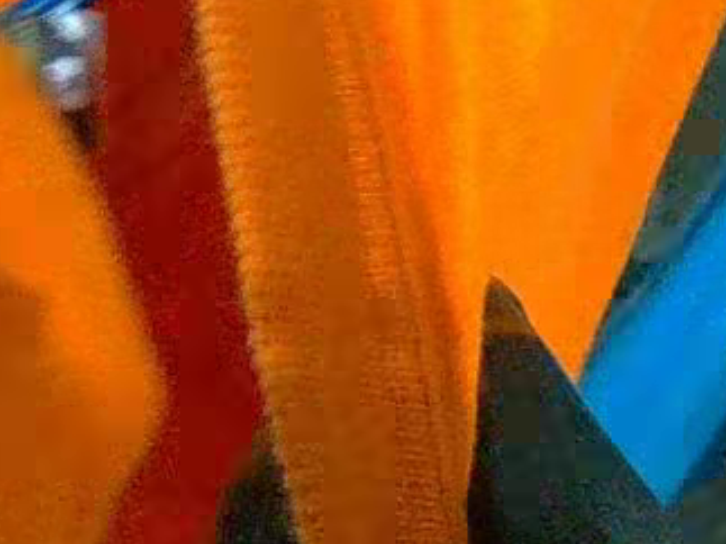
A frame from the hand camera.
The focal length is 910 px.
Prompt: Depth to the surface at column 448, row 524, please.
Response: 6.1 cm.

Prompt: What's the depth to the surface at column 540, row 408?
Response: 6.7 cm.

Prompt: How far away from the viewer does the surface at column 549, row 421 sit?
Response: 6.6 cm.

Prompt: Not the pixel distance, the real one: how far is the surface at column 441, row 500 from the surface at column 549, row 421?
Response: 1.0 cm.

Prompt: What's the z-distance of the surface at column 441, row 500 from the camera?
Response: 6.1 cm.

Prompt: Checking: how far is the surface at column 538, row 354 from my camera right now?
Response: 7.1 cm.

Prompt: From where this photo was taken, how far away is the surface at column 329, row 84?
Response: 5.9 cm.

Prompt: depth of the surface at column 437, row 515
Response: 6.1 cm.

